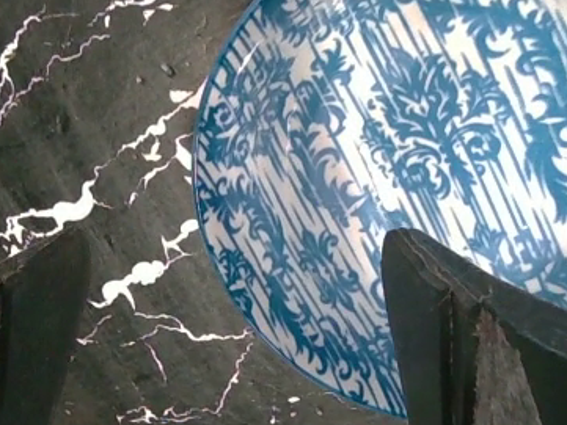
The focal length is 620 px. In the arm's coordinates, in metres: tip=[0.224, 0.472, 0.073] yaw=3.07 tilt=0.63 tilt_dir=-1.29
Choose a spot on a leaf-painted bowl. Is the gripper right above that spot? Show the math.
Leaf-painted bowl: pixel (514, 76)
Where the gripper would land: (236, 238)
Offset right in the image ≈ 0.065 m
Offset up in the image ≈ 0.037 m
Image right, in the arm's axes = (cos(yaw), sin(yaw)) = (cos(3.07), sin(3.07)) = (-0.997, 0.072)
Image up, in the arm's axes = (-sin(yaw), cos(yaw)) = (-0.072, -0.997)
Move = offset right × image right + offset up × image up = 0.065 × (-0.997, 0.072) + 0.037 × (-0.072, -0.997) = (-0.067, -0.032) m
Goal = tip + move = (0.224, 0.472) + (-0.067, -0.032) = (0.157, 0.440) m
Length of the move = √((-0.067)² + (-0.032)²) = 0.074 m
Lined up (within 0.02 m)? 0.074 ≥ 0.02, so no
